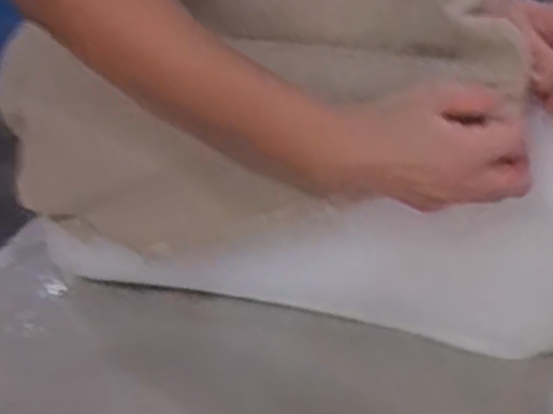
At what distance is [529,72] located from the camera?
588 millimetres

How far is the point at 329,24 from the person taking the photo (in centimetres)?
69.7

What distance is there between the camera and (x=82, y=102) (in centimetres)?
68.0

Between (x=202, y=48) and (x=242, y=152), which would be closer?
(x=202, y=48)

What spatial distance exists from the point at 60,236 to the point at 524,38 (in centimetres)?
42.4

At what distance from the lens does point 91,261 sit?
75.5 centimetres

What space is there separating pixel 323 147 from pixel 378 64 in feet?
0.24

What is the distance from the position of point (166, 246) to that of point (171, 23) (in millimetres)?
239

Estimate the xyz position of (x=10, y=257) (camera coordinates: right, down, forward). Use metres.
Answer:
(-0.255, 0.050, 0.834)

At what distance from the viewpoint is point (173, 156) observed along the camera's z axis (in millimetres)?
683

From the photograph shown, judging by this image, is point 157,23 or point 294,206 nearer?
point 157,23

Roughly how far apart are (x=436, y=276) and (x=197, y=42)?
0.880ft

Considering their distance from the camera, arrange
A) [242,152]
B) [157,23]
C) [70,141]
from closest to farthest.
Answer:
[157,23] < [242,152] < [70,141]

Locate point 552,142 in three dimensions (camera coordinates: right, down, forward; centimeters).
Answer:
(20.4, -4.9, 59.5)

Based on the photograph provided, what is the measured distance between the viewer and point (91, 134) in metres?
0.71

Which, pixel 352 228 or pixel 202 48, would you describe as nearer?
pixel 202 48

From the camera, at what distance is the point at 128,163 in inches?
27.99

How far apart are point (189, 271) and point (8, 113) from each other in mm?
214

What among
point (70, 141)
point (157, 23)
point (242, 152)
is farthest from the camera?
point (70, 141)

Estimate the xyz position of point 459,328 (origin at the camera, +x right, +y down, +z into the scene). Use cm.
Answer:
(15.9, 10.6, 70.4)

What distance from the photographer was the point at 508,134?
56.1 centimetres

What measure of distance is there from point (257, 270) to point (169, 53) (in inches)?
8.85

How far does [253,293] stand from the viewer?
0.75m
